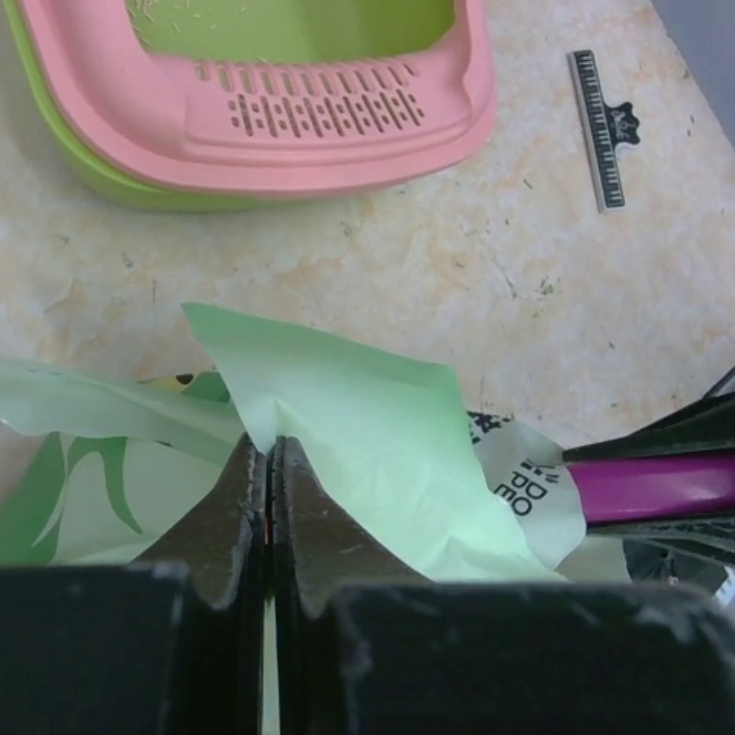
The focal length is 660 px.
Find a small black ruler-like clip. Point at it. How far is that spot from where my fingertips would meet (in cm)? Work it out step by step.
Where the fingertips would meet: pixel (272, 453), depth ≈ 14.9 cm
Small black ruler-like clip: pixel (611, 123), depth ≈ 56.4 cm
Forward = object depth - fingertip depth = 56.4 - 14.9 = 41.5 cm
Right of the fingertips ≈ 29.2 cm
Down from the fingertips ≈ -22.9 cm
Straight-line distance = √(forward² + right² + down²) = √(41.5² + 29.2² + (-22.9)²) = 55.7 cm
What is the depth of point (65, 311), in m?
0.373
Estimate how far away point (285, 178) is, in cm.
33.8
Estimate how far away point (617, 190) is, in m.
0.556
